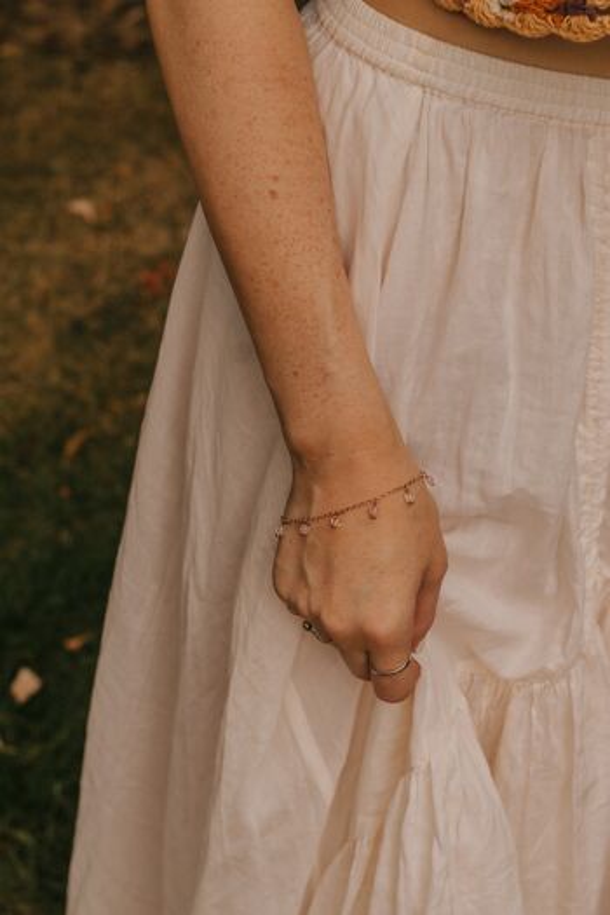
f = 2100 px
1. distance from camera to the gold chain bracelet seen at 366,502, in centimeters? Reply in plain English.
About 84.8 cm.
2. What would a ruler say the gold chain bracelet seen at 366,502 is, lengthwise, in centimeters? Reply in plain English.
My estimate is 6.9 cm.
